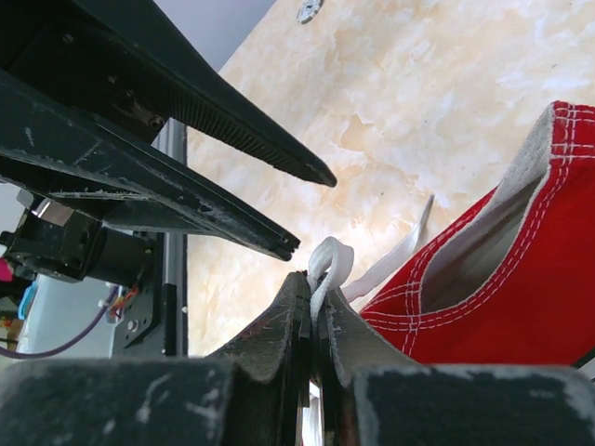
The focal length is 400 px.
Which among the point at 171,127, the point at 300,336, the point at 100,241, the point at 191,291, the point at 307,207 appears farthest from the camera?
the point at 171,127

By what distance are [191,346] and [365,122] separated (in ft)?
0.863

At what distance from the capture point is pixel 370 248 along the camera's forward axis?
0.268 metres

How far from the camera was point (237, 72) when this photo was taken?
551 millimetres

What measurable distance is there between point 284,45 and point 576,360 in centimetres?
44.5

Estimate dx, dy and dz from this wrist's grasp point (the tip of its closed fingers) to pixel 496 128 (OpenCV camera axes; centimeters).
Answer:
(11.0, -7.7, 7.8)

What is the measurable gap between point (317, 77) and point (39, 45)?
0.314 m

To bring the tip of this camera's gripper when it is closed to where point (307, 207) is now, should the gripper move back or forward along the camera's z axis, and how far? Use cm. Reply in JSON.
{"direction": "forward", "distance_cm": 18.5}

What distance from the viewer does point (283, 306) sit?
10.7cm

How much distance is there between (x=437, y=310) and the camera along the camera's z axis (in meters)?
0.146

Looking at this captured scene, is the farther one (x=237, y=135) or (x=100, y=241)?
(x=100, y=241)

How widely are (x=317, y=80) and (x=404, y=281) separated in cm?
29.4

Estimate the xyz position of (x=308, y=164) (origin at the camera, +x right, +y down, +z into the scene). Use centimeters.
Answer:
(0.3, -1.6, 11.4)

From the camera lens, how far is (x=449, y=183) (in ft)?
0.782

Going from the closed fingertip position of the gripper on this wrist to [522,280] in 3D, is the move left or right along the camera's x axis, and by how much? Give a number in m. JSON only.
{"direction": "right", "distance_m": 0.068}

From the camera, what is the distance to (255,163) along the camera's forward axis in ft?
1.396

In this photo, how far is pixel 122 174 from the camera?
100 millimetres

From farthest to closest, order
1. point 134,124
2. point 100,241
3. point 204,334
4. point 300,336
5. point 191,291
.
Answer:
point 100,241, point 191,291, point 204,334, point 134,124, point 300,336

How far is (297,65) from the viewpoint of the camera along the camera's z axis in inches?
17.08

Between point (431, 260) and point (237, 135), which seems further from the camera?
point (431, 260)

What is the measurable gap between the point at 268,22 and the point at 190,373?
0.572m

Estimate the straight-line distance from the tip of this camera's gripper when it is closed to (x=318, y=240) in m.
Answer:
0.161

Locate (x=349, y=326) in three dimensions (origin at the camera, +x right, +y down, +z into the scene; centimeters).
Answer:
(1.2, 2.4, 9.3)

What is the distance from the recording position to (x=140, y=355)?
44.5 cm

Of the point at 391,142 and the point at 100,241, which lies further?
the point at 100,241

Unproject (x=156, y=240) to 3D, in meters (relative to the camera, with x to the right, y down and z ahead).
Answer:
(-0.177, 0.022, 0.520)

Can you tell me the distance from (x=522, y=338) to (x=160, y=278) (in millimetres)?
430
